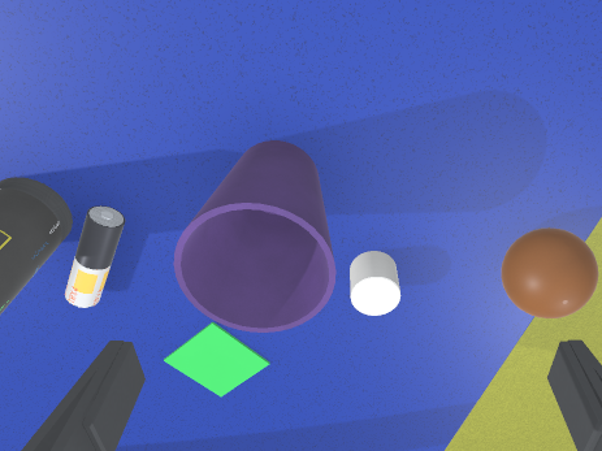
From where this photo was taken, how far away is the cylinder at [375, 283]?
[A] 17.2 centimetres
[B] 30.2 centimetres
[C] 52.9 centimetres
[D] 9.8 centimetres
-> [B]
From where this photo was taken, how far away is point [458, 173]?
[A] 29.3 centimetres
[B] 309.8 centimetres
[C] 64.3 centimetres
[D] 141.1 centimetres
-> [A]
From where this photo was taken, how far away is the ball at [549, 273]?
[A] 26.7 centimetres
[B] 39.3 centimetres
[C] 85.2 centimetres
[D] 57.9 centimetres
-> [A]
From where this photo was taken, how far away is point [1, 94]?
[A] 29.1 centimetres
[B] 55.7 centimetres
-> [A]
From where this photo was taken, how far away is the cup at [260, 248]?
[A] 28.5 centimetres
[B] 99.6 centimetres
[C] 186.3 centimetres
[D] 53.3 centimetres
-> [A]
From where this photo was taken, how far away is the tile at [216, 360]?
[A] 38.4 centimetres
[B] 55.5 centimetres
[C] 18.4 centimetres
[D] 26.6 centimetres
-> [A]
